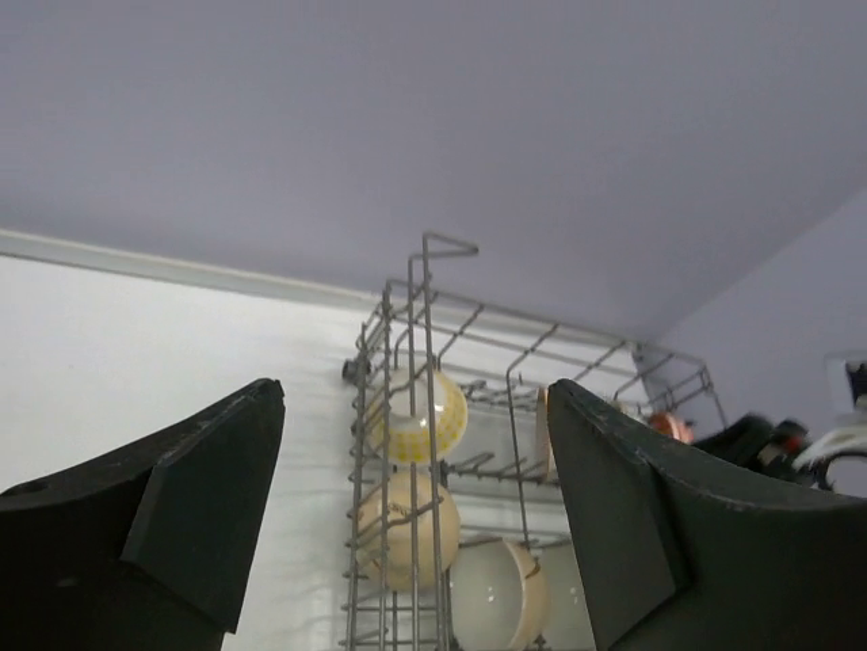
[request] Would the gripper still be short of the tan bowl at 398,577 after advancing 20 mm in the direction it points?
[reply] Yes.
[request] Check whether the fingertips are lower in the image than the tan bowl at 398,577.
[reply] No.
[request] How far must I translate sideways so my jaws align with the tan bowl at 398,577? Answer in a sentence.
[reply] Measured sideways from the fingers, the position of the tan bowl at 398,577 is 30 mm to the left.
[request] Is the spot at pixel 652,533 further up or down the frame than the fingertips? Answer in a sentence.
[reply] In the frame, the spot at pixel 652,533 appears further down.
